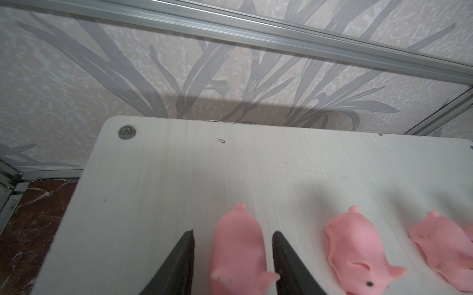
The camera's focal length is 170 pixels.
What is the two-direction offset between the gripper axis and the pink pig at pixel (357, 256), in meters? Round it. Tell me briefly.
Answer:
Translate 0.07 m to the right and 0.01 m down.
